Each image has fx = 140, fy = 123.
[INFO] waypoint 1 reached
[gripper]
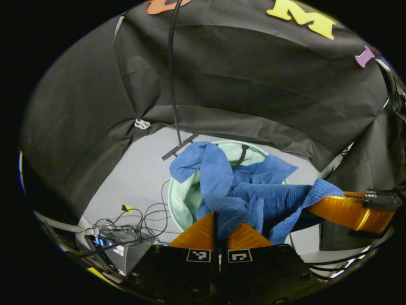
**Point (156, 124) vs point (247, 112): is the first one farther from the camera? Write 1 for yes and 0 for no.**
1

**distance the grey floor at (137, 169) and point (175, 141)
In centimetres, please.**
32 cm

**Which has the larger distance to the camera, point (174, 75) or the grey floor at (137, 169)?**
the grey floor at (137, 169)

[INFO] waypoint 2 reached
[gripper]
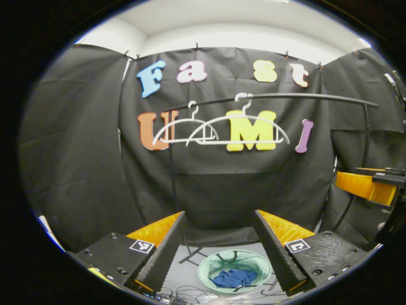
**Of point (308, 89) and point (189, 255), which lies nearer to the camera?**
point (308, 89)

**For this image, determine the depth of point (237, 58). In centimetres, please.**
74 cm

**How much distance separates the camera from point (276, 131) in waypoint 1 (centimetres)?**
78 cm

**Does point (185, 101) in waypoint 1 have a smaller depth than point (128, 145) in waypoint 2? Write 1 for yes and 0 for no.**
1

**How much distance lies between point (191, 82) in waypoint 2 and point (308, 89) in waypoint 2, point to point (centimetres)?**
83 cm

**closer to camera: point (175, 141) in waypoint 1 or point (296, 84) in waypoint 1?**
point (296, 84) in waypoint 1

